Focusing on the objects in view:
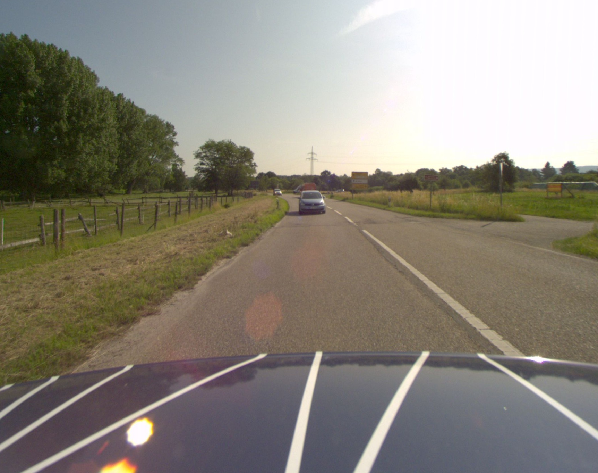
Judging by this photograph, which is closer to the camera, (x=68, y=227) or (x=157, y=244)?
(x=157, y=244)

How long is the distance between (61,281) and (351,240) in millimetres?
7490

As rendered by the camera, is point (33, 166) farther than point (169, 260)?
Yes

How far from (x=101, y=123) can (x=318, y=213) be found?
216 ft

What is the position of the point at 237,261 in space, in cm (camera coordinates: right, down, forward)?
(-145, 58, 807)

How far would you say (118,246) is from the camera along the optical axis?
485 inches

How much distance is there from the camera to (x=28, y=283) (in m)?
7.58

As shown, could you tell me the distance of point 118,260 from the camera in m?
9.19

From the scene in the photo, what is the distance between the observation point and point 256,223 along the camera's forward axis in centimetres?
1524

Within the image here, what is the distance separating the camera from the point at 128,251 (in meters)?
10.6

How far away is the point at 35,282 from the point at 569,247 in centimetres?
1267

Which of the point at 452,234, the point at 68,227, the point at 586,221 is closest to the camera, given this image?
the point at 452,234

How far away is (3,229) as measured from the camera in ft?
79.0

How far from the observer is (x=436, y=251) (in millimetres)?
7957

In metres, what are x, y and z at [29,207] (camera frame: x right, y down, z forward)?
(-39.27, -4.50, 49.18)

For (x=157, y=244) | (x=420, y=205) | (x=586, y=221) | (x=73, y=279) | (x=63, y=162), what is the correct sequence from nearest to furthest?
1. (x=73, y=279)
2. (x=157, y=244)
3. (x=586, y=221)
4. (x=420, y=205)
5. (x=63, y=162)

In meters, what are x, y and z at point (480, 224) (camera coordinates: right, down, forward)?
(7.71, -0.51, 12.85)

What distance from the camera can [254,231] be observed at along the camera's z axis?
485 inches

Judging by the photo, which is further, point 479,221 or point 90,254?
point 479,221

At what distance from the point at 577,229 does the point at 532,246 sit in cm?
435

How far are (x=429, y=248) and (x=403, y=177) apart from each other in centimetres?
4852

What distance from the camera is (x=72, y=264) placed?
9.11 metres

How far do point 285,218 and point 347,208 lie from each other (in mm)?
7490
